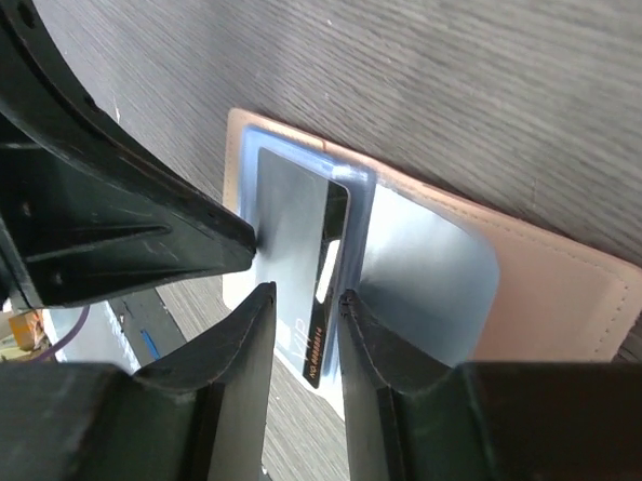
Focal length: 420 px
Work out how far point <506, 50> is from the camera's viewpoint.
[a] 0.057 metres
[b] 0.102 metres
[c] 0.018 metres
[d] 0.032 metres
[b] 0.102 metres
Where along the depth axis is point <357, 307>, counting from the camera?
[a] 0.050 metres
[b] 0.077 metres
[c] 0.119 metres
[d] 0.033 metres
[c] 0.119 metres
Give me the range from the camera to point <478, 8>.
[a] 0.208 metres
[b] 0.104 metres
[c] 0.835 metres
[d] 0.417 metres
[b] 0.104 metres
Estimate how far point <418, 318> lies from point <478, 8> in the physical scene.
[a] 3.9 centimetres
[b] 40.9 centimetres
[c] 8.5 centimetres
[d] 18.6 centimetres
[c] 8.5 centimetres
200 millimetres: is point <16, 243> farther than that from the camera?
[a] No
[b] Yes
[a] No
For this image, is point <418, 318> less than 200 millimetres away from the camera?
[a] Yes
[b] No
[a] Yes
